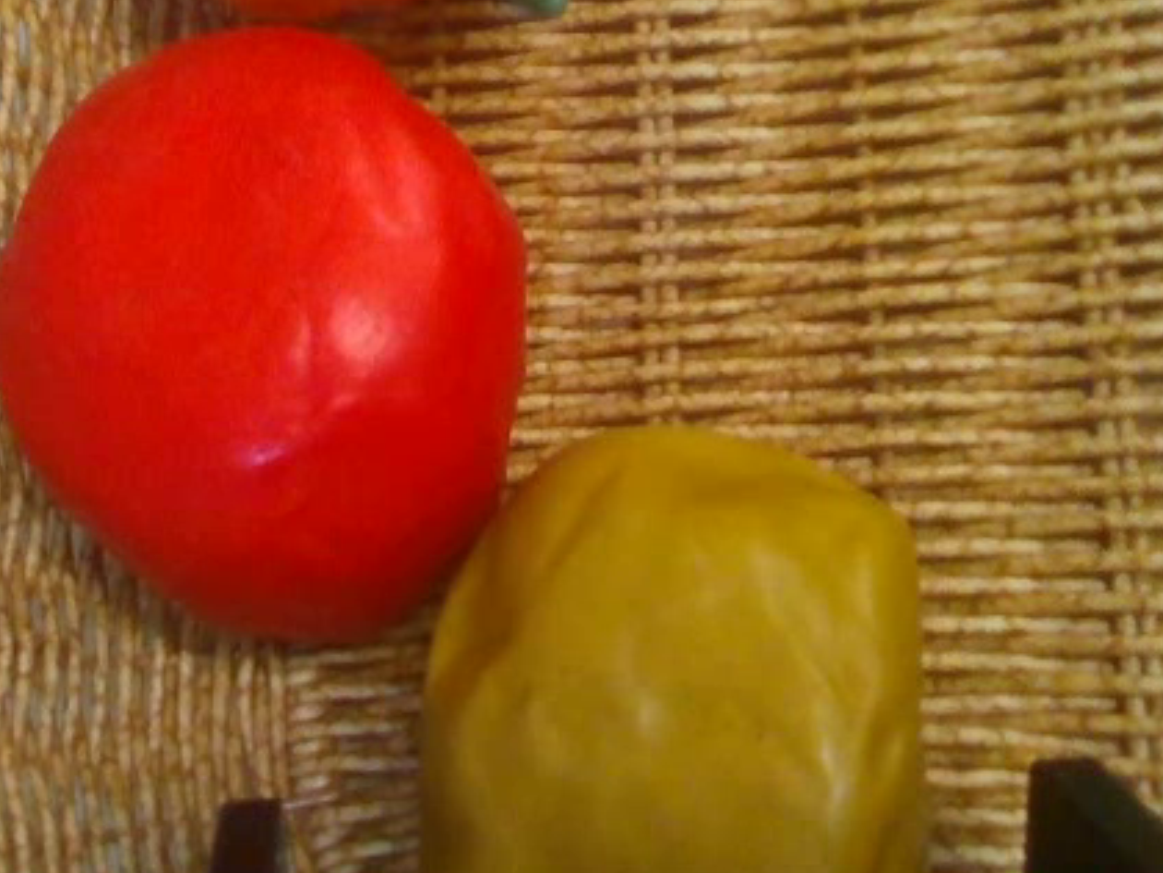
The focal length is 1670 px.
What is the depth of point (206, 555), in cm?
20.6
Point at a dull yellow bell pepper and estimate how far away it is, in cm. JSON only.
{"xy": [674, 746], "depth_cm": 18.3}
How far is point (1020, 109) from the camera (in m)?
0.231
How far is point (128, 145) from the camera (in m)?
0.208
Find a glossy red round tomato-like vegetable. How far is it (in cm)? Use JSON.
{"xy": [261, 333], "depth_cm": 19.8}
